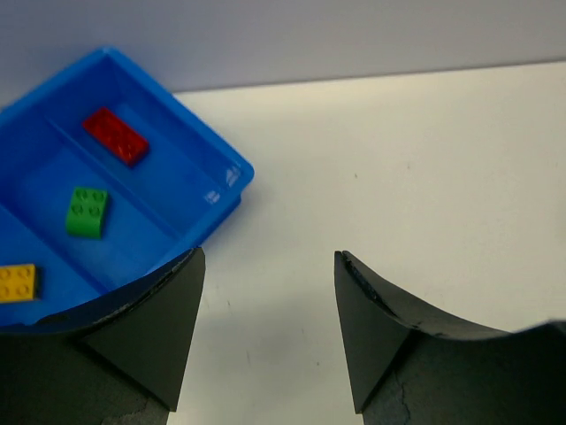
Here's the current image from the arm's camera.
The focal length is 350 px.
The green brick at (x=87, y=212) lies to the gripper's left.
To grasp the yellow brick at (x=19, y=282), the jaws have to slide left.
Seen from the camera, the red brick at (x=115, y=135) lies at a depth of 37 cm.
Straight-line range from the fingertips to the blue bin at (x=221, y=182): 25 cm.
The red brick at (x=115, y=135) is positioned to the gripper's left.
The axial distance from the jaws to the green brick at (x=87, y=212) is 14 cm.
